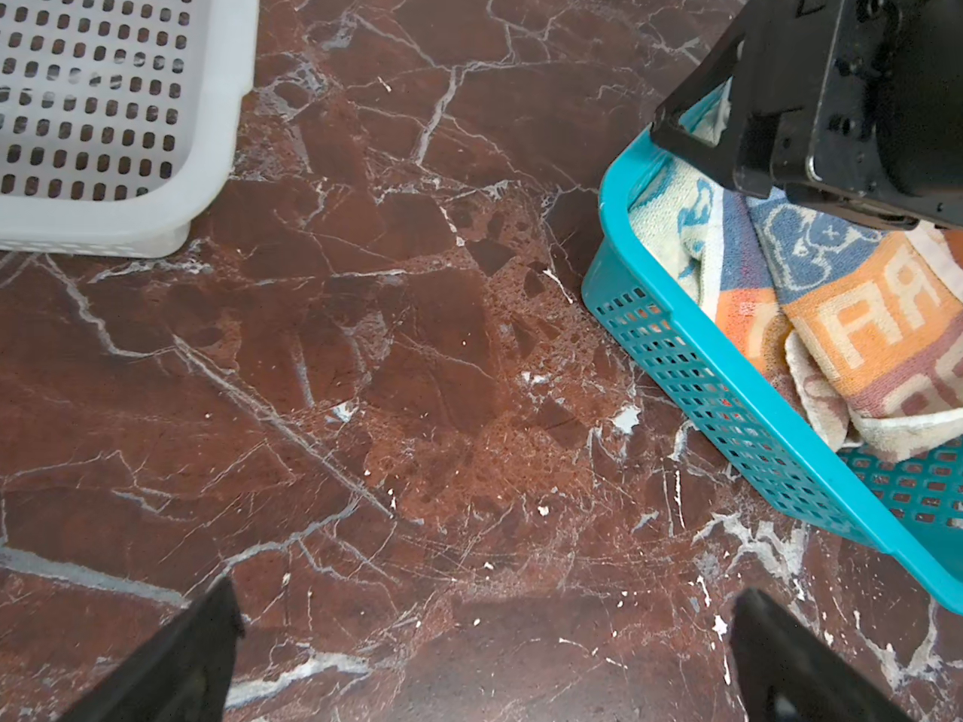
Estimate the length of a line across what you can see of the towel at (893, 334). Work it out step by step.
Actual size: about 11.1 cm
Edge pixels: (845, 399), (952, 258)
Apparent size = sqrt((952 - 845)^2 + (399 - 258)^2) = 177 px
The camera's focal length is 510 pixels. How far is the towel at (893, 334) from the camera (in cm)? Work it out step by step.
Distance = focal length * actual size / apparent size = 510 * 11.1 / 177 = 32.0 cm
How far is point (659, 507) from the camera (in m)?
0.312
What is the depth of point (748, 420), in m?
0.264
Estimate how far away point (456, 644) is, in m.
0.259
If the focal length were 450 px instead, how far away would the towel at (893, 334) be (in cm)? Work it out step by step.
Distance = focal length * actual size / apparent size = 450 * 11.1 / 177 = 28.2 cm
